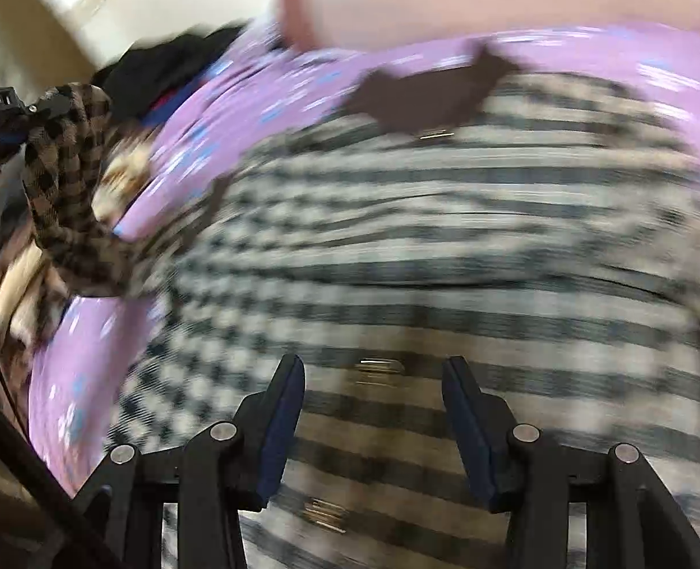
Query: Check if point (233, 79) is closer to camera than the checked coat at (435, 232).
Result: Nope.
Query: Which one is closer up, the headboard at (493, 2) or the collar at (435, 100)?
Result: The collar.
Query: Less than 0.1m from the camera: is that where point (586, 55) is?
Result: Nope.
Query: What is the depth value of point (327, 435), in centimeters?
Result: About 17.2cm.
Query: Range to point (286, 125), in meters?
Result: About 0.403m.
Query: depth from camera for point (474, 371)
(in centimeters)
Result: About 16.3cm.
